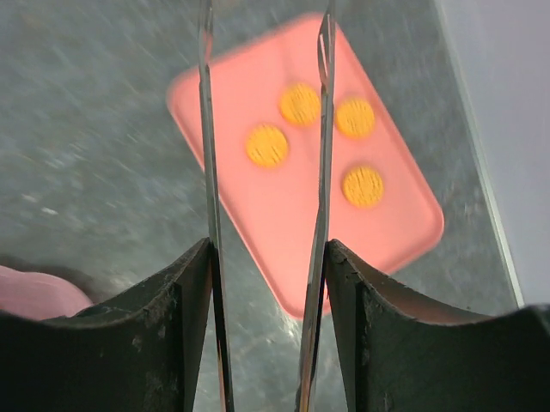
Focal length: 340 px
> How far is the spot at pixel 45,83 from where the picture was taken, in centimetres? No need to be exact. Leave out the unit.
37
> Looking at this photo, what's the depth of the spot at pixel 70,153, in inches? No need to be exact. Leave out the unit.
14
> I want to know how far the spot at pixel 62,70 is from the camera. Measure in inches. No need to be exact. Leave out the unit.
15
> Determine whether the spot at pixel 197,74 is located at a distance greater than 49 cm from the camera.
no
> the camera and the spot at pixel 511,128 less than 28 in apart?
yes
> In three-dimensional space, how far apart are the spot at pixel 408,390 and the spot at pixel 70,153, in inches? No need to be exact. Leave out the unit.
16
